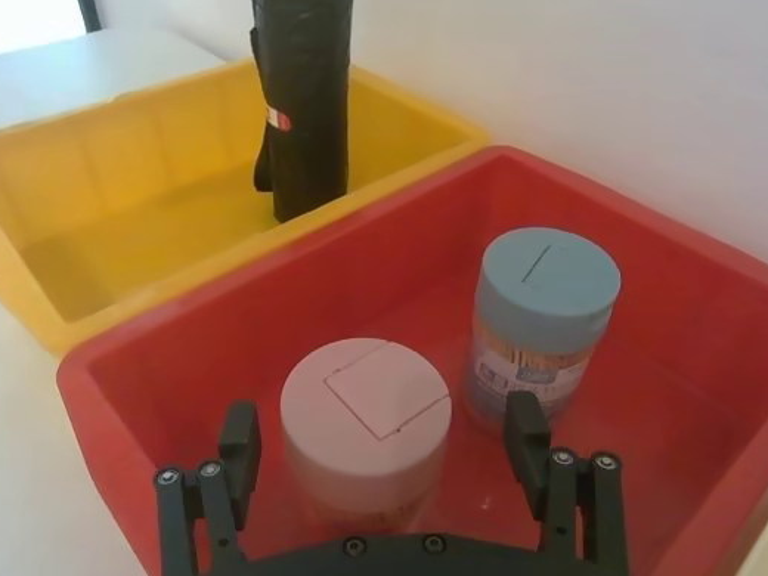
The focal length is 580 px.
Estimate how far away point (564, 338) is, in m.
0.199
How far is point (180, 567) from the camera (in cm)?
12.6
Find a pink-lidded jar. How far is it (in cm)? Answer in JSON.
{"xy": [367, 423], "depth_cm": 15.9}
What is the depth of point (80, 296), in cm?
31.3
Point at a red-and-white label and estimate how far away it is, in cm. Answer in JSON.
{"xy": [278, 120], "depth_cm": 30.3}
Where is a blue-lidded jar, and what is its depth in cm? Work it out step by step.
Position in the image: (544, 321)
Endpoints: (475, 320), (595, 344)
Size in pixels = sqrt((595 - 475)^2 + (344 - 320)^2) = 122 px
Real size: about 4.3 cm
Distance = focal length * real size / size in pixels = 580 * 4.3 / 122 = 20.4 cm
